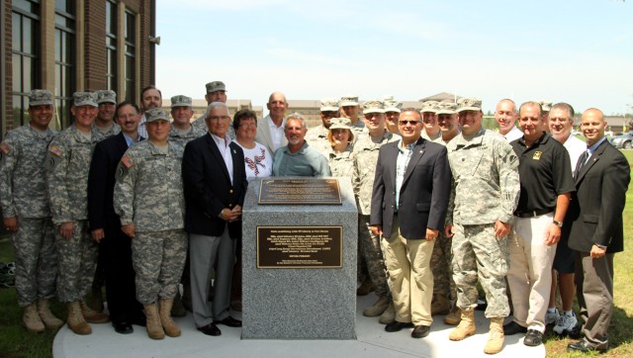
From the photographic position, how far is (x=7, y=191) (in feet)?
17.2

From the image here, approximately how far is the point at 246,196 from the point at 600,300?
128 inches

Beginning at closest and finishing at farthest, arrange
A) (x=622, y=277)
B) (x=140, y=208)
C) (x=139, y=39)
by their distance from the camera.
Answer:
(x=140, y=208)
(x=622, y=277)
(x=139, y=39)

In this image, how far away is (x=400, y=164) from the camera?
5.29 meters

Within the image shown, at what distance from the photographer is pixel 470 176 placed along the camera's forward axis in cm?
503

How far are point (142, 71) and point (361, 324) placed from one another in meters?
12.3

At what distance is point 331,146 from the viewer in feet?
21.1

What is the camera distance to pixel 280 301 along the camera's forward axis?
16.8 ft

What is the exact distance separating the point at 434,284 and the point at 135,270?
2932mm

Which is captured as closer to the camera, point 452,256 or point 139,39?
point 452,256

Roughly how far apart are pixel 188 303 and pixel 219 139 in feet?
6.02

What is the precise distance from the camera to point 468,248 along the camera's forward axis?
16.9 feet

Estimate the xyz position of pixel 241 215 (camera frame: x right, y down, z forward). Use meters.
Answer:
(-0.68, 0.33, 5.23)

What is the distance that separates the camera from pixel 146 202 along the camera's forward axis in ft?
16.6

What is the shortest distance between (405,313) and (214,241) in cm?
191

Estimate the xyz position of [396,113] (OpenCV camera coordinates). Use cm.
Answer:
(81, -67, 583)

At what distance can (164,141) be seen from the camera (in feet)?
17.2

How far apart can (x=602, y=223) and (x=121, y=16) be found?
1205 cm

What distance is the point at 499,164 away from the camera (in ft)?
16.3

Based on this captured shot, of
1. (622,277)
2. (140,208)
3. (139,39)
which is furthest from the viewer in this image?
(139,39)

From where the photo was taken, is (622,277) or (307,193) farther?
(622,277)

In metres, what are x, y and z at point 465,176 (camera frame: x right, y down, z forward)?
(1.31, -0.02, 5.05)
